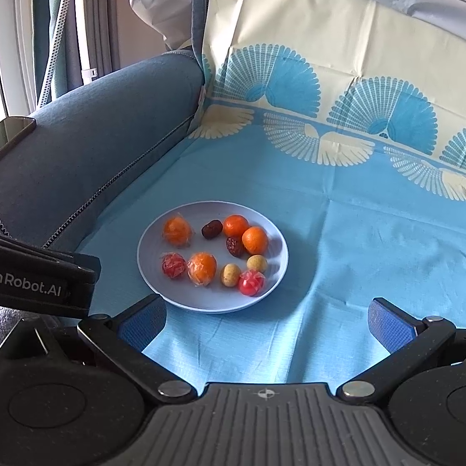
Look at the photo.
> Please work out how wide the pale blue plate at <213, 298> is.
[A] 40.0 cm
[B] 19.3 cm
[C] 82.9 cm
[B] 19.3 cm
> Quick one: depth of the pale blue plate at <213, 298>?
[A] 71.0 cm
[B] 35.8 cm
[B] 35.8 cm
